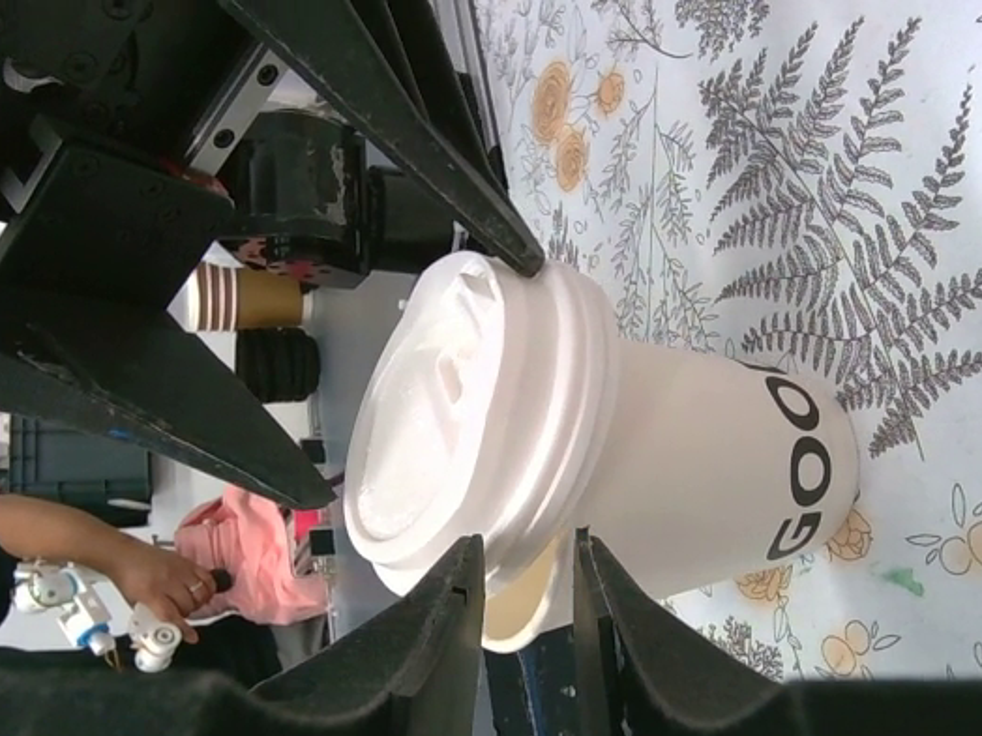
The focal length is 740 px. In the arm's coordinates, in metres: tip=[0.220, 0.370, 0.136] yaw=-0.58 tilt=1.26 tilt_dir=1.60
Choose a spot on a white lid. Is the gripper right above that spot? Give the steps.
White lid: at (482, 426)
Spot straight below the gripper: (535, 551)
Offset right in the picture ≈ -0.004 m
Offset up in the picture ≈ 0.026 m
Picture right, in the arm's axes = (cos(yaw), sin(yaw)) = (cos(-0.58), sin(-0.58)) = (0.836, -0.548)
Picture up, in the arm's axes = (-sin(yaw), cos(yaw)) = (0.548, 0.836)
Move = offset right × picture right + offset up × picture up = -0.004 × (0.836, -0.548) + 0.026 × (0.548, 0.836) = (0.011, 0.024) m
Target = tip + move = (0.220, 0.370) + (0.011, 0.024) = (0.231, 0.394) m
Distance to move = √(0.011² + 0.024²) = 0.026 m
Lined up (within 0.02 m)? 0.026 ≥ 0.02, so no
